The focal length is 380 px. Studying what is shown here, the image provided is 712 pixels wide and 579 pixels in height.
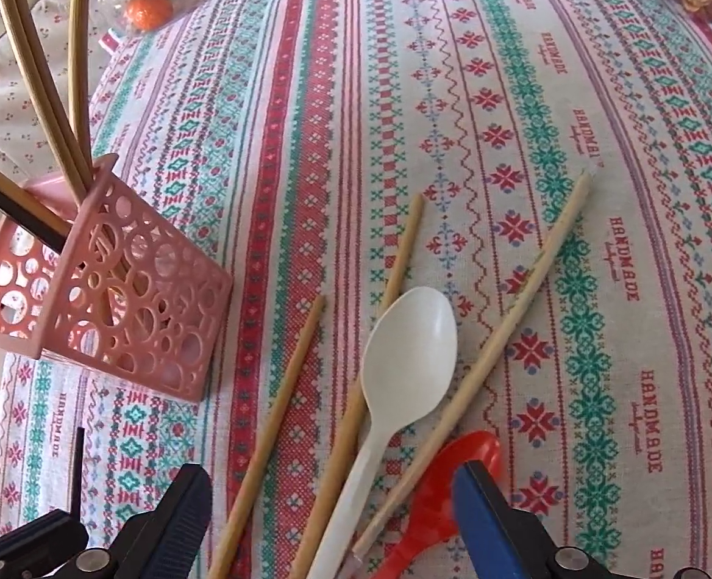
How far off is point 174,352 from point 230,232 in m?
0.08

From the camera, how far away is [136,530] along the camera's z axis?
75 mm

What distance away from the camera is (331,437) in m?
0.18

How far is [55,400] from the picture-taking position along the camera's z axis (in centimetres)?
23.2

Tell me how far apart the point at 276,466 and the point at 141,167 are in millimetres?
226

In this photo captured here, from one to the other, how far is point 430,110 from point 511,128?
4.6 cm

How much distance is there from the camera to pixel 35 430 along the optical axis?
22.9 centimetres

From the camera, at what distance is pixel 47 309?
0.12 m

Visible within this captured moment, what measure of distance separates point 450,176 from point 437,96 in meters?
0.06

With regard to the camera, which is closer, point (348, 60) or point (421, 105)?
point (421, 105)

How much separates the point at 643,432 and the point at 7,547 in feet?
0.87

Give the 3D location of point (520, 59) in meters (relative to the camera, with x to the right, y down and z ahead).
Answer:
(0.099, -0.140, 0.234)

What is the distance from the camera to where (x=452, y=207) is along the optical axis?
8.13 inches

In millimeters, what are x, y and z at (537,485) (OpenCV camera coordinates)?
(69, 71, 148)

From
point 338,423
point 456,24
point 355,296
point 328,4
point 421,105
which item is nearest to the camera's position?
point 338,423

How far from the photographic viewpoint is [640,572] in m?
0.12

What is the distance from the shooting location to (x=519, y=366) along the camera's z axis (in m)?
0.17

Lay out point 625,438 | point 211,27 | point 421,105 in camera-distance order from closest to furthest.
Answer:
point 625,438 → point 421,105 → point 211,27

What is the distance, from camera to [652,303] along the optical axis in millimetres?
162

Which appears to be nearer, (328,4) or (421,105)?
(421,105)

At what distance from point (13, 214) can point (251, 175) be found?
0.13 metres

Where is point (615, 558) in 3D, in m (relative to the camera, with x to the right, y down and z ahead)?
(0.099, 0.096, 0.126)

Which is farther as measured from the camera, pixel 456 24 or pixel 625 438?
pixel 456 24
